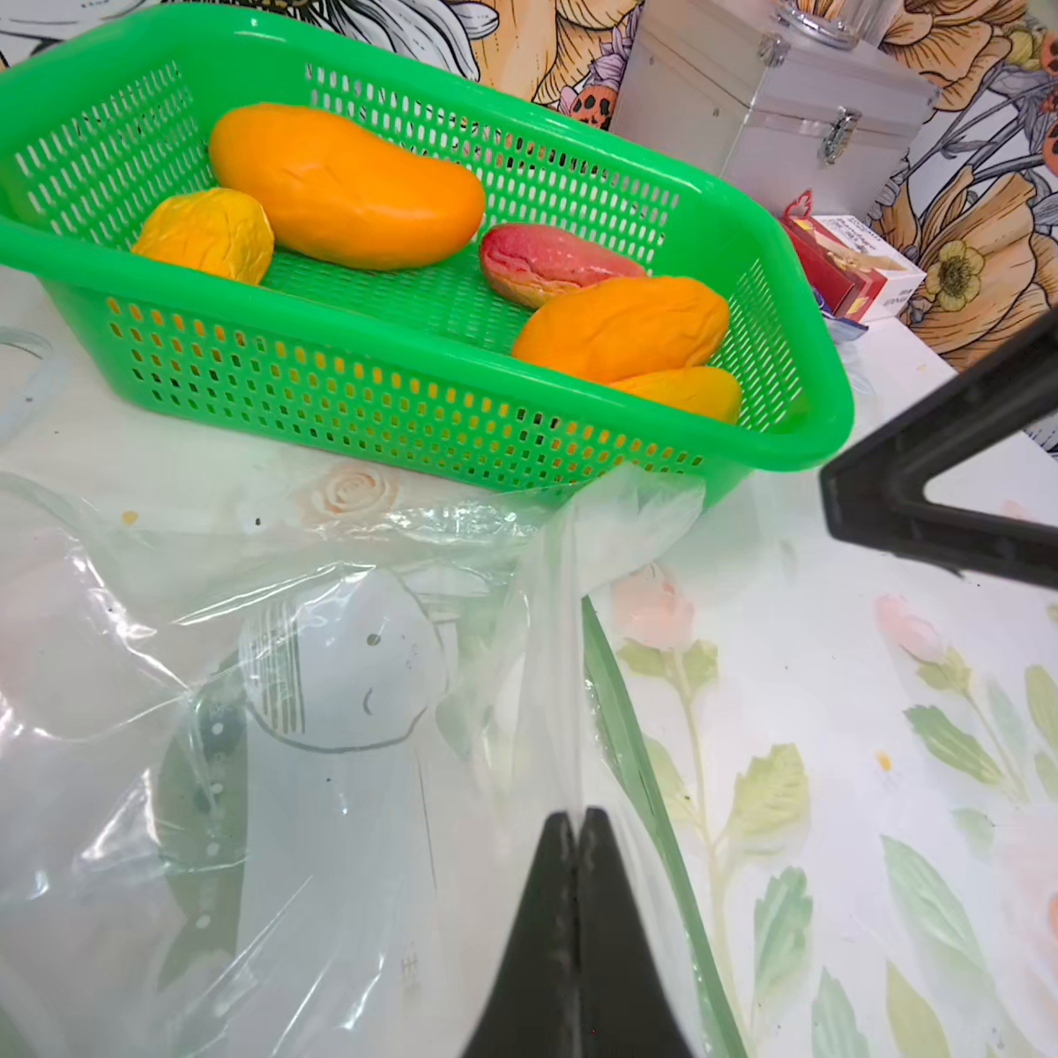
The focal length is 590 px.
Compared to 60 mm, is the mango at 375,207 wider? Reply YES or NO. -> YES
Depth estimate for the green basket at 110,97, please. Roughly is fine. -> Approximately 276 mm
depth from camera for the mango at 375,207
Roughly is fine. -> Approximately 344 mm
